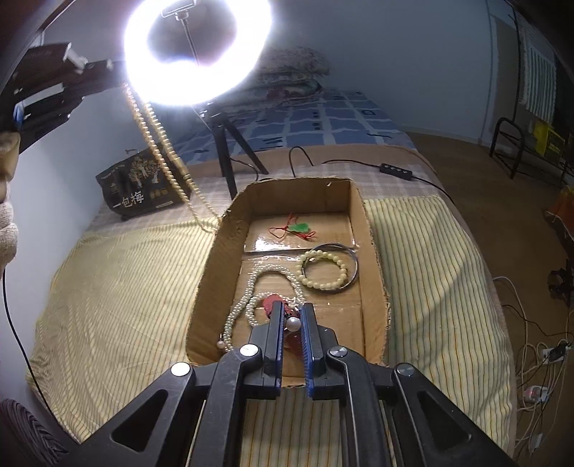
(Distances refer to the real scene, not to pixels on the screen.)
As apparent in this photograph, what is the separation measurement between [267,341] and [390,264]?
0.230m

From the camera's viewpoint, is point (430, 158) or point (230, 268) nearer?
point (230, 268)

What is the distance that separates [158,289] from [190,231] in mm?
120

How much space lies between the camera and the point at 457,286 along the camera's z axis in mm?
221

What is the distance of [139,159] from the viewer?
0.359 m

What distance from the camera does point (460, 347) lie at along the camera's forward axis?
0.581 ft

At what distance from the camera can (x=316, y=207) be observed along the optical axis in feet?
1.105

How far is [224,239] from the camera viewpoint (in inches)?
10.71

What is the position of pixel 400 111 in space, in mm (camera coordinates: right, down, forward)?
(834, -1028, 1255)

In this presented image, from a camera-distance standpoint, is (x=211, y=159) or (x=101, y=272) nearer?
(x=101, y=272)

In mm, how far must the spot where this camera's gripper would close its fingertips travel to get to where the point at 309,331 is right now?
41

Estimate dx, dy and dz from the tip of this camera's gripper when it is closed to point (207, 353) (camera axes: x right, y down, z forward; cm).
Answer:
(-8.3, 6.8, 6.5)

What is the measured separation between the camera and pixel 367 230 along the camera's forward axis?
0.234 meters

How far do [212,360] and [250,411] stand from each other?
6.6cm

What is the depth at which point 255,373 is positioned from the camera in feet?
0.223

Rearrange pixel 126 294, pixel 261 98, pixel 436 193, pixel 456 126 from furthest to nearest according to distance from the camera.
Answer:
pixel 456 126 → pixel 261 98 → pixel 436 193 → pixel 126 294

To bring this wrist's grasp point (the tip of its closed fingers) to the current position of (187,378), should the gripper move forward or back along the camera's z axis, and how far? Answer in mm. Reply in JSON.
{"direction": "back", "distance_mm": 75}

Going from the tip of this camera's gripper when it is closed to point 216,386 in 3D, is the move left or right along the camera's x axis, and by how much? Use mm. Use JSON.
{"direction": "left", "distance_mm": 22}

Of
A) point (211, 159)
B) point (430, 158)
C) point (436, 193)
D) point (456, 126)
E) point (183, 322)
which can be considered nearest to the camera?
point (183, 322)

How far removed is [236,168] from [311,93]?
725mm

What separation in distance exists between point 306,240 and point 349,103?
97.0cm

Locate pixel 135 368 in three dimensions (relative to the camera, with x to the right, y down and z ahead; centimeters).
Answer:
(-20.9, 16.2, 21.4)

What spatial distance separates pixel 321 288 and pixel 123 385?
306mm

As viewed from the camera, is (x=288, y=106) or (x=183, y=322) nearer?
(x=183, y=322)

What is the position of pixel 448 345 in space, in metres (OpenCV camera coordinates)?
(0.181, 0.108, 0.185)

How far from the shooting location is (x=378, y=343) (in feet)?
0.545

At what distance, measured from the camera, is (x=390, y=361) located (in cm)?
19.0
